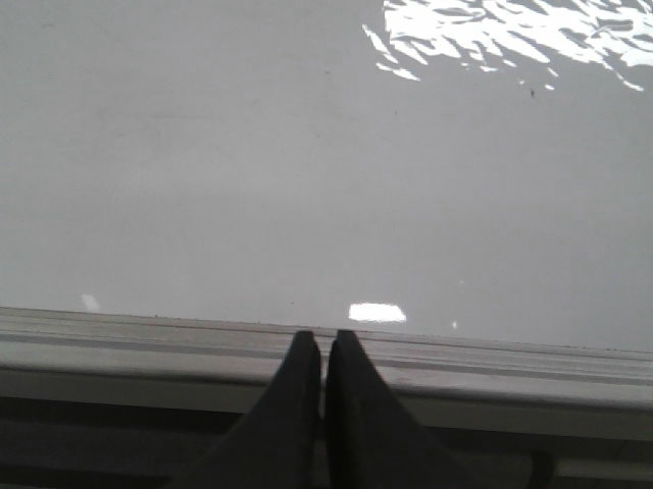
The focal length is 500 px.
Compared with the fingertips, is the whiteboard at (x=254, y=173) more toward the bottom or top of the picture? Top.
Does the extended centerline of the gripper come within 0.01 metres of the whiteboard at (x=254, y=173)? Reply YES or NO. NO
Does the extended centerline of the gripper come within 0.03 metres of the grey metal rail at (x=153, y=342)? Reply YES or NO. NO
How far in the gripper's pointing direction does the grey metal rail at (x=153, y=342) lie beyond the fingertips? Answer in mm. Approx. 50 millimetres.
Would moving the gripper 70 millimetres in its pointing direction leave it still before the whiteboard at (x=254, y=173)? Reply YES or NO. YES
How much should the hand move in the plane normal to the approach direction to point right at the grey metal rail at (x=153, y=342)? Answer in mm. 58 millimetres to the left / 26 millimetres down.
